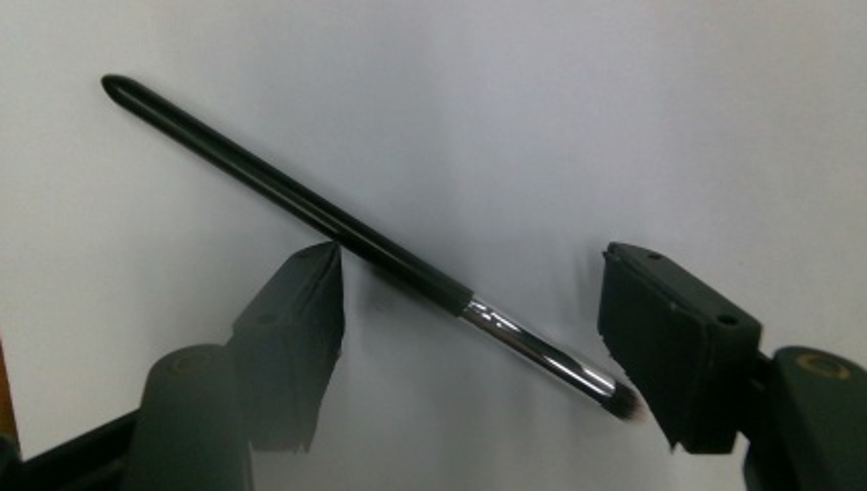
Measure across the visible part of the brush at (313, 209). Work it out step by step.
True span ≈ 15.3 cm
Edges: (102, 79), (636, 410)
Span in pixels = √((636 - 102)² + (410 - 79)²) = 628 px
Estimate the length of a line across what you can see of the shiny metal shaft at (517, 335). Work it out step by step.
True span ≈ 4.2 cm
Edges: (467, 305), (612, 393)
Span in pixels = √((612 - 467)² + (393 - 305)²) = 170 px
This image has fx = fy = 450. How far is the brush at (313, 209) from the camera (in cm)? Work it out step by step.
Distance from the camera = focal length · true span / span in pixels = 450 · 15.3 / 628 = 11.0 cm
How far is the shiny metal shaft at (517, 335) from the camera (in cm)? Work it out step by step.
Distance from the camera = focal length · true span / span in pixels = 450 · 4.2 / 170 = 11.1 cm
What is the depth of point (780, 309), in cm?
10.7
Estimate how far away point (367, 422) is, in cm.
11.7
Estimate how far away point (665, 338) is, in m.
0.070
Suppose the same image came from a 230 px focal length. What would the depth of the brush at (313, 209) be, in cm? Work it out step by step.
Distance from the camera = focal length · true span / span in pixels = 230 · 15.3 / 628 = 5.6 cm
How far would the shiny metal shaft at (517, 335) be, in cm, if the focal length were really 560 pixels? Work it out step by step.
Distance from the camera = focal length · true span / span in pixels = 560 · 4.2 / 170 = 13.8 cm
